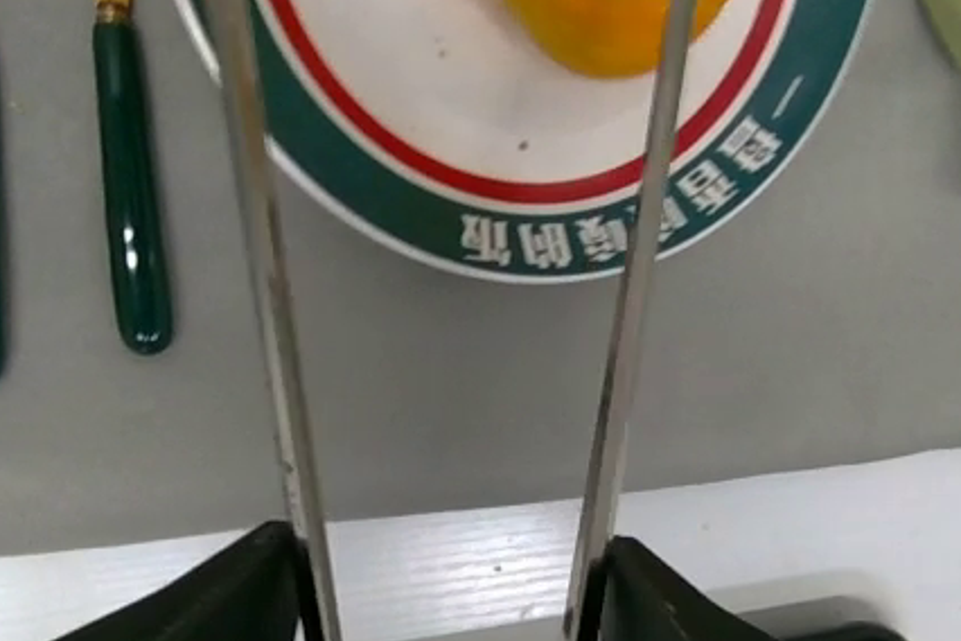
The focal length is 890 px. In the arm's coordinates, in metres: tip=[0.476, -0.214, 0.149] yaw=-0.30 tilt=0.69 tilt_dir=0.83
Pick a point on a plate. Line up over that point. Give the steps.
Plate: pixel (422, 118)
Spot straight below the gripper: (323, 402)
Offset right in the image ≈ 0.029 m
Offset up in the image ≈ 0.079 m
Image right, in the arm's axes = (cos(yaw), sin(yaw)) = (cos(-0.30), sin(-0.30)) = (0.955, -0.296)
Image up, in the arm's axes = (-sin(yaw), cos(yaw)) = (0.296, 0.955)
Move = offset right · image right + offset up · image up = 0.029 · (0.955, -0.296) + 0.079 · (0.296, 0.955) = (0.051, 0.067) m
Target = tip + move = (0.476, -0.214) + (0.051, 0.067) = (0.527, -0.147) m
Distance to move = √(0.051² + 0.067²) = 0.084 m
Lined up before moving (within 0.02 m)? 0.084 ≥ 0.02, so no
